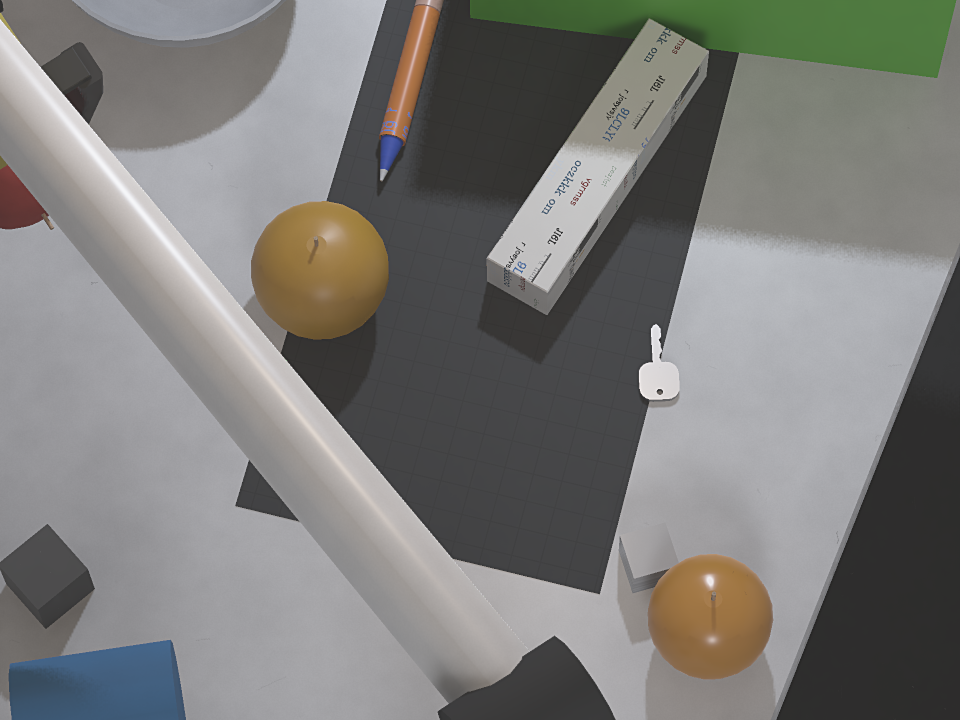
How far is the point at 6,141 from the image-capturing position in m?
1.680

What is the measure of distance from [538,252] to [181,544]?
0.281 metres

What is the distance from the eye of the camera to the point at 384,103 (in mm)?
2273

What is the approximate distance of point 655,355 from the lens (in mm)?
2204

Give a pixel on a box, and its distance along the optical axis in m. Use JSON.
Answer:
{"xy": [597, 166], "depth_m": 2.214}

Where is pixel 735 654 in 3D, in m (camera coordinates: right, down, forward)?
(0.148, 0.171, 2.082)

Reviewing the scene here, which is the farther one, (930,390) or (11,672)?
(930,390)

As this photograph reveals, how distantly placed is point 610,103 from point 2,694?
1.710 ft

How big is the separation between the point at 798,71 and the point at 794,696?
0.751 metres

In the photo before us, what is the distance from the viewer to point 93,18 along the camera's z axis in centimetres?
223.1

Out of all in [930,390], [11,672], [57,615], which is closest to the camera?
[11,672]

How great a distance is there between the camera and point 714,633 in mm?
2075

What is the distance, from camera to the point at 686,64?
7.346 feet

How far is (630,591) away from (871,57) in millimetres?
382

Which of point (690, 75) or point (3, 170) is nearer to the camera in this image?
point (3, 170)

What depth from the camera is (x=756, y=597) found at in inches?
82.19

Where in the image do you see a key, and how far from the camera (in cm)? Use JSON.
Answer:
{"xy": [658, 374], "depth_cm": 219.9}

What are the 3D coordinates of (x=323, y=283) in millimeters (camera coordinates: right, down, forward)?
(-94, -46, 2149)

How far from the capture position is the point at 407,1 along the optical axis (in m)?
2.299
